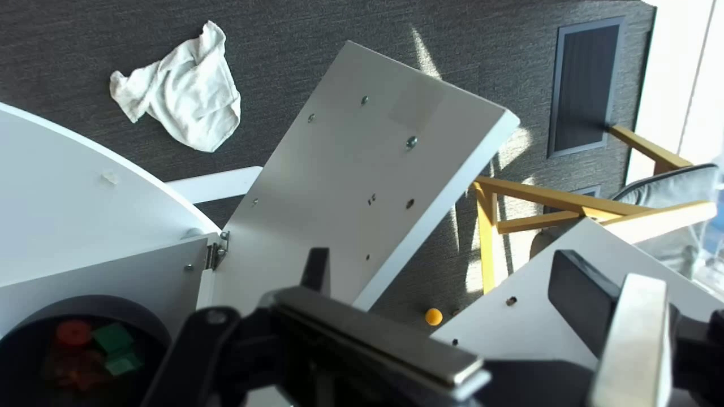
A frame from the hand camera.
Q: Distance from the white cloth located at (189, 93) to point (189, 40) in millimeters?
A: 135
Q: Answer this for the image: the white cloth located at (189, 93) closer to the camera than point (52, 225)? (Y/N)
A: N
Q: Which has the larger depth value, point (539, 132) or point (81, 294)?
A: point (539, 132)
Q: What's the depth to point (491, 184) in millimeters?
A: 1334
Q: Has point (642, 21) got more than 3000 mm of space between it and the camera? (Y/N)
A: N
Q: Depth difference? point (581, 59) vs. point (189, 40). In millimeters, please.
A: 309
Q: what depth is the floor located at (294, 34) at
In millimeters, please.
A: 1149
